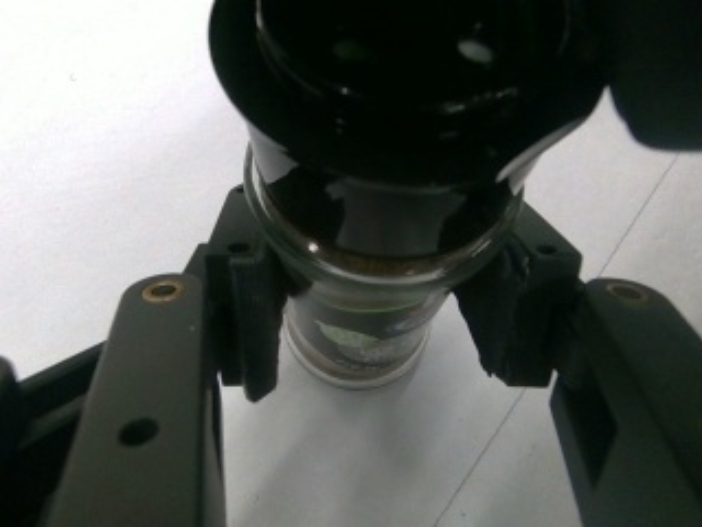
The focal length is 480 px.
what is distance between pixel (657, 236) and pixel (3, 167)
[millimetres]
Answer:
About 222 millimeters
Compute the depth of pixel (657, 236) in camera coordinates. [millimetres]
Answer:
About 159 millimeters
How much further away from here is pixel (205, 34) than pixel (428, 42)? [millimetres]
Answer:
About 153 millimeters
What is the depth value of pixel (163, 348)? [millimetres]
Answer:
About 43 millimeters
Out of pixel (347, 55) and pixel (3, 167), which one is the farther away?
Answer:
Pixel (3, 167)
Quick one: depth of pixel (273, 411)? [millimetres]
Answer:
About 130 millimeters
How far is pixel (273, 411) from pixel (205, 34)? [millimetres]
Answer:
About 152 millimeters
